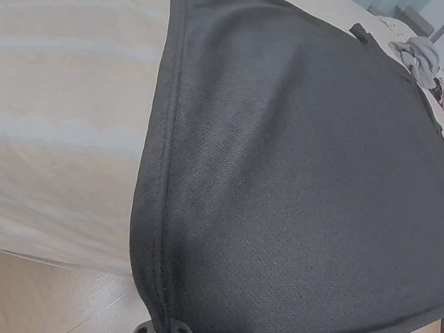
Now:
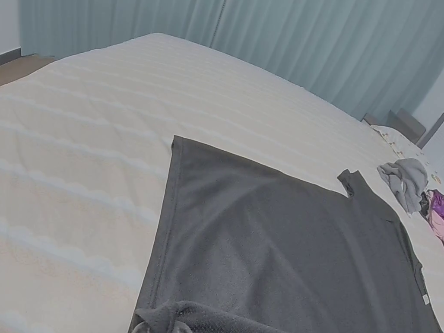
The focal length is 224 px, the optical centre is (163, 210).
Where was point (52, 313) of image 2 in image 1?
[43, 96]
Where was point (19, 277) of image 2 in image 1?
[0, 75]
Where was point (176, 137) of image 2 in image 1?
out of view
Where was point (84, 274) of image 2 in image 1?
[83, 54]
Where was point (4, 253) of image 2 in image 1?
out of view
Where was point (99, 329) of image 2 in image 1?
[108, 101]
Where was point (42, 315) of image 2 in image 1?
[31, 101]
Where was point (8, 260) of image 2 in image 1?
out of view
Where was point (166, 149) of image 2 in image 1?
out of view
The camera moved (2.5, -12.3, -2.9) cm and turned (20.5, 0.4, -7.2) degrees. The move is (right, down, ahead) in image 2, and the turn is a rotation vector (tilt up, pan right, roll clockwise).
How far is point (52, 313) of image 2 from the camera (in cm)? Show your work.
In image 1: (43, 96)
Lens distortion: too large to triangulate
Estimated depth ≈ 17.1 cm
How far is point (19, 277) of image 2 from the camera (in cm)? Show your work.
In image 1: (0, 75)
Lens distortion: too large to triangulate
Estimated depth ≈ 17.9 cm
